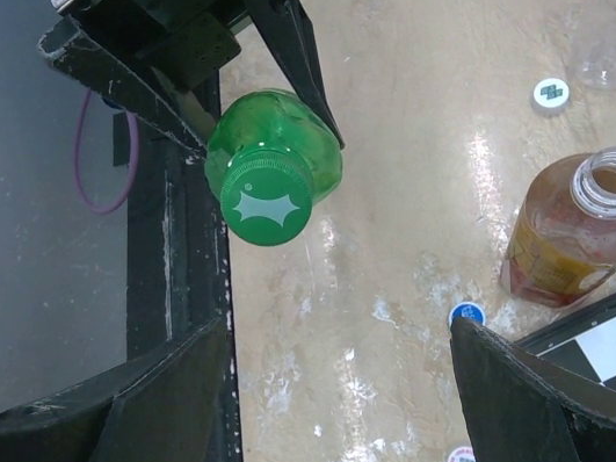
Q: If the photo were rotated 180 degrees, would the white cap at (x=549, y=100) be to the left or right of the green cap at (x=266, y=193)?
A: Left
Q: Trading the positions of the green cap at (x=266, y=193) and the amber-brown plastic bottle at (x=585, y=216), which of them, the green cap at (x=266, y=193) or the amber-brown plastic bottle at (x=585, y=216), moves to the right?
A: The green cap
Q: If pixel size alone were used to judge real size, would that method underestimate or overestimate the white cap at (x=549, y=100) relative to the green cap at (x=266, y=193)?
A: Underestimate
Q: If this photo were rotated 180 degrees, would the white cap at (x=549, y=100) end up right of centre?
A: No
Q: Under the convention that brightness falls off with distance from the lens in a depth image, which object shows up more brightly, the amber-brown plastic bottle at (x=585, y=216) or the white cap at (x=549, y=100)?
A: The amber-brown plastic bottle
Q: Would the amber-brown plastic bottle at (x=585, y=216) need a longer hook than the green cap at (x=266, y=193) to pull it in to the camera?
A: Yes
